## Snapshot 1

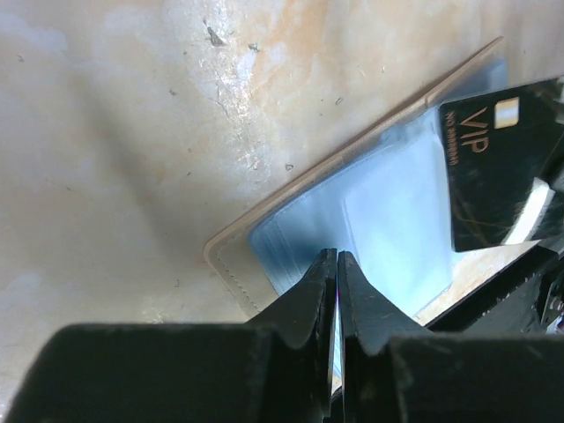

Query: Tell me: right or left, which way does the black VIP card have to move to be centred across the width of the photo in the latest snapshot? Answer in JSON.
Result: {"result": "left"}
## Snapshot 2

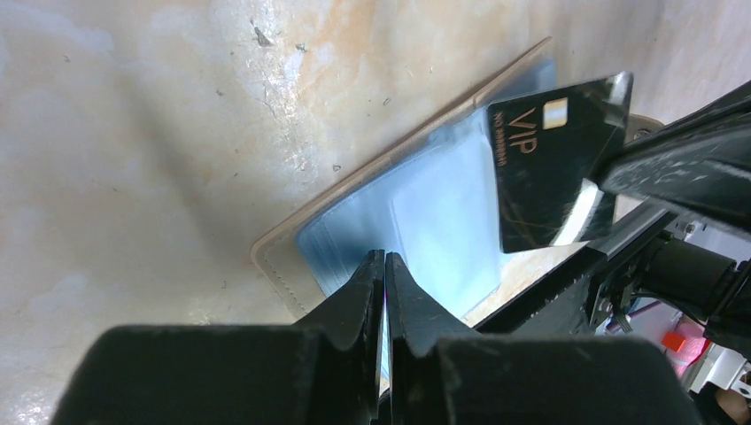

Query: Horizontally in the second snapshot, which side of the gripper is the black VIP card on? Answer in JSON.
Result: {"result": "right"}
